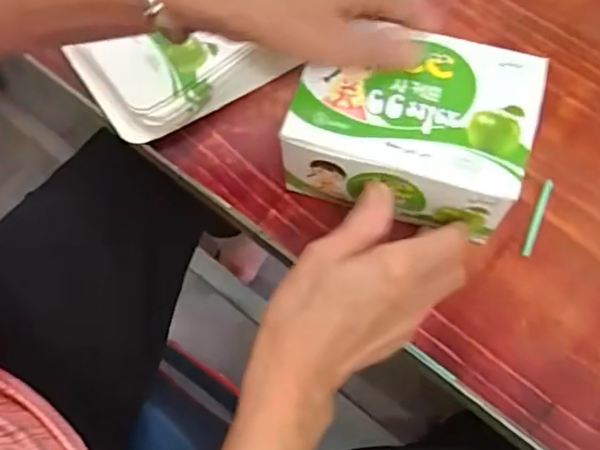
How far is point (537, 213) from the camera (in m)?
0.412
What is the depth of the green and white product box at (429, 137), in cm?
38.8
